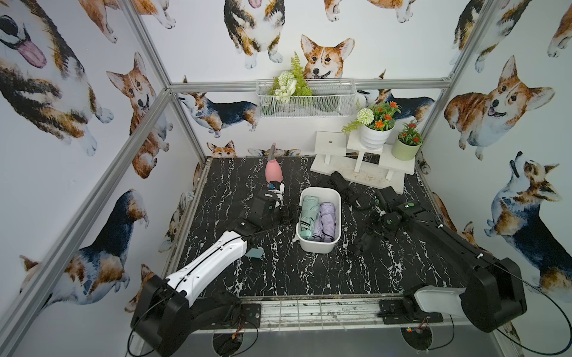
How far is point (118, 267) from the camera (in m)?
0.672
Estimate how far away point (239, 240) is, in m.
0.548
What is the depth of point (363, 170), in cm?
116.1
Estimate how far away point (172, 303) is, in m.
0.396
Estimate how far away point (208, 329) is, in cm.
72.7
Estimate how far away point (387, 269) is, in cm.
85.5
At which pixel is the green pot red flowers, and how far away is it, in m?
(406, 145), 0.931 m
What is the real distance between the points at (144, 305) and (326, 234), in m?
0.620
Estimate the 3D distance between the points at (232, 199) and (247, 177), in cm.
14.4
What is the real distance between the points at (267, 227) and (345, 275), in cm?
39.6
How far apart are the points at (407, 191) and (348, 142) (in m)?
0.397
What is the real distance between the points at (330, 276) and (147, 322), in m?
0.593
